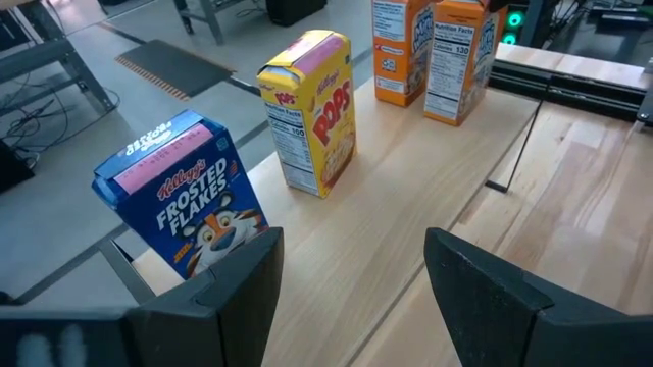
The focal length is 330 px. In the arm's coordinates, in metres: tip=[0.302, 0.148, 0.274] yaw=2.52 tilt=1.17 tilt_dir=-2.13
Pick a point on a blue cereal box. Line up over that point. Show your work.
Blue cereal box: at (170, 182)
Going straight down, the gripper lands: below the picture
Gap right in the picture ~ -0.101 m
Gap up in the picture ~ 0.065 m
Picture right, in the arm's axes = (cos(yaw), sin(yaw)) = (cos(2.52), sin(2.52)) = (-0.813, 0.582)
Picture up, in the arm's axes = (-sin(yaw), cos(yaw)) = (-0.582, -0.813)
Move = gap right * picture right + gap up * picture up = -0.101 * (-0.813, 0.582) + 0.065 * (-0.582, -0.813) = (0.044, -0.112) m
Goal = tip + move = (0.302, 0.148) + (0.044, -0.112) = (0.346, 0.036) m
Length of the move = sqrt(0.044**2 + (-0.112)**2) = 0.120 m
Already lined up (within 0.02 m)? 0.120 >= 0.02, so no
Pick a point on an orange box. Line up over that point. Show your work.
Orange box: at (402, 16)
Going straight down, the gripper lands: below the picture
Gap right in the picture ~ 0.057 m
Gap up in the picture ~ 0.273 m
Picture right, in the arm's axes = (cos(yaw), sin(yaw)) = (cos(2.52), sin(2.52)) = (-0.813, 0.582)
Picture up, in the arm's axes = (-sin(yaw), cos(yaw)) = (-0.582, -0.813)
Move = gap right * picture right + gap up * picture up = 0.057 * (-0.813, 0.582) + 0.273 * (-0.582, -0.813) = (-0.205, -0.189) m
Goal = tip + move = (0.302, 0.148) + (-0.205, -0.189) = (0.097, -0.041) m
Length of the move = sqrt((-0.205)**2 + (-0.189)**2) = 0.279 m
Already lined up (within 0.02 m)? 0.279 >= 0.02, so no
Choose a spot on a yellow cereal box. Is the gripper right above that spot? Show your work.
Yellow cereal box: at (304, 76)
Going straight down, the gripper lands: below the picture
Gap right in the picture ~ -0.029 m
Gap up in the picture ~ 0.149 m
Picture right, in the arm's axes = (cos(yaw), sin(yaw)) = (cos(2.52), sin(2.52)) = (-0.813, 0.582)
Picture up, in the arm's axes = (-sin(yaw), cos(yaw)) = (-0.582, -0.813)
Move = gap right * picture right + gap up * picture up = -0.029 * (-0.813, 0.582) + 0.149 * (-0.582, -0.813) = (-0.063, -0.138) m
Goal = tip + move = (0.302, 0.148) + (-0.063, -0.138) = (0.239, 0.010) m
Length of the move = sqrt((-0.063)**2 + (-0.138)**2) = 0.152 m
Lined up (within 0.02 m)? 0.152 >= 0.02, so no
